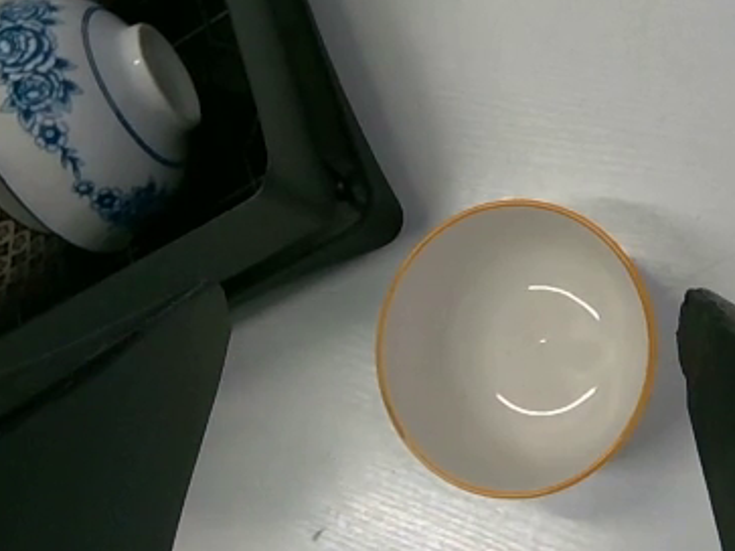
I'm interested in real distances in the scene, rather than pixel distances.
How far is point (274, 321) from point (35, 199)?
0.453ft

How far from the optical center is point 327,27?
43.4cm

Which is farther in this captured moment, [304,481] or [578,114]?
[304,481]

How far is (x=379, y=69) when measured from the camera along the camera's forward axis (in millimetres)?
414

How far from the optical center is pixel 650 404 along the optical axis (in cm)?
32.3

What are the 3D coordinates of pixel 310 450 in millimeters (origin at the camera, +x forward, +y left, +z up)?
(396, 26, -83)

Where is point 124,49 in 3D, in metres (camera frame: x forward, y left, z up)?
(0.329, 0.097, 0.092)

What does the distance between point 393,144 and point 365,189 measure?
58 mm

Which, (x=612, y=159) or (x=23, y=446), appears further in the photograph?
(x=612, y=159)

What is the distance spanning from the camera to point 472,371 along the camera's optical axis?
0.363 m

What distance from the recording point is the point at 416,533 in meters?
0.364

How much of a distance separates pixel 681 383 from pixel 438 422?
0.337 ft

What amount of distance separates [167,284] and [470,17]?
0.196 meters

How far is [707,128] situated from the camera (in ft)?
1.075

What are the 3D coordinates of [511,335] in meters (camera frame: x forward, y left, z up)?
(0.357, -0.065, -0.027)

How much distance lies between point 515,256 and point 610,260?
0.144 ft

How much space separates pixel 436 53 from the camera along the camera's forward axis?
1.308 ft

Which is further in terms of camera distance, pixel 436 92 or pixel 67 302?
pixel 436 92

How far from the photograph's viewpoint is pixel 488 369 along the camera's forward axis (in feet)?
1.179

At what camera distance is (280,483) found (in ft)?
1.315

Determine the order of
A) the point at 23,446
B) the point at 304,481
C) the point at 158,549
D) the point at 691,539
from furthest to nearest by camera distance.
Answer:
the point at 304,481 → the point at 691,539 → the point at 158,549 → the point at 23,446

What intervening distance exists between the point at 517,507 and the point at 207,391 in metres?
0.229

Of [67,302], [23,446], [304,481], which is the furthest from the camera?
[304,481]
